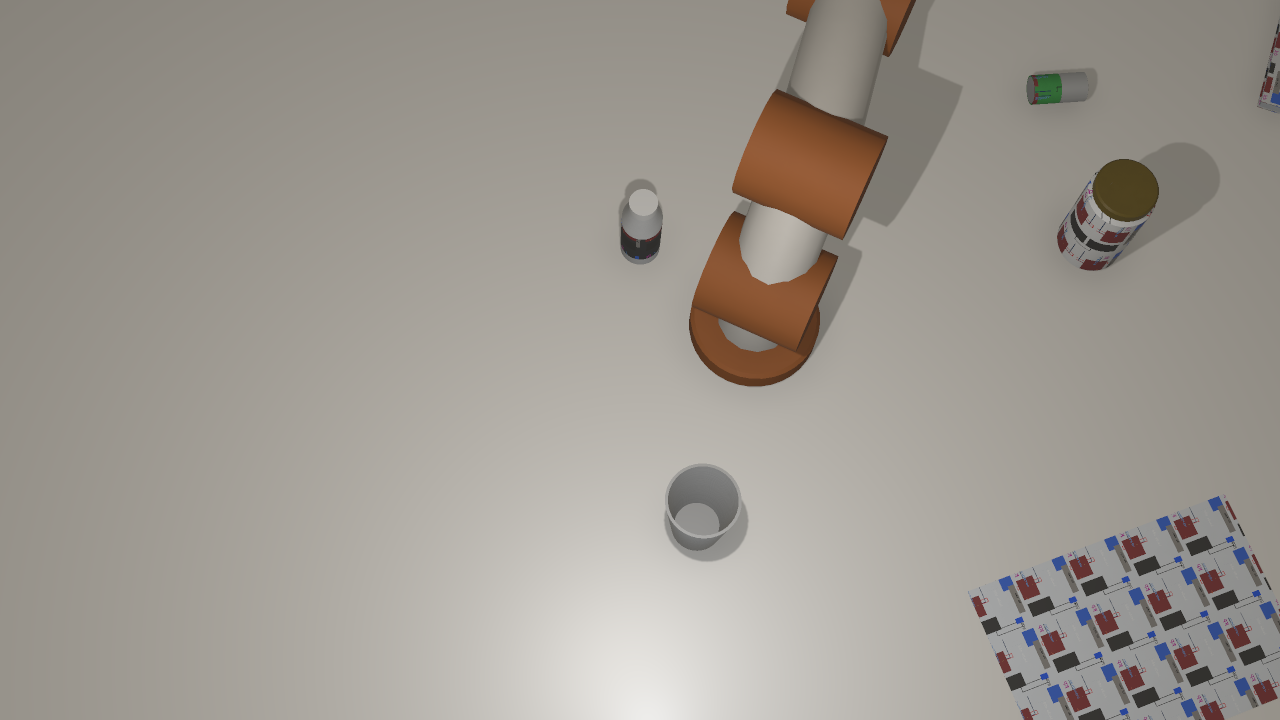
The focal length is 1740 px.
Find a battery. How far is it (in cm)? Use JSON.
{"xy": [1057, 88], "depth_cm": 193.7}
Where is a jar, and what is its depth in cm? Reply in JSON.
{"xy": [1108, 214], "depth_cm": 177.2}
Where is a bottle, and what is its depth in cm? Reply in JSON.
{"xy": [641, 227], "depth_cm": 180.1}
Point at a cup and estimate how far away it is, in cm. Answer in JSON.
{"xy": [702, 505], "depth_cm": 180.1}
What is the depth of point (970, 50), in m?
1.984
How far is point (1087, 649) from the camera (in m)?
1.769
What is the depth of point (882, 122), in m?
1.952
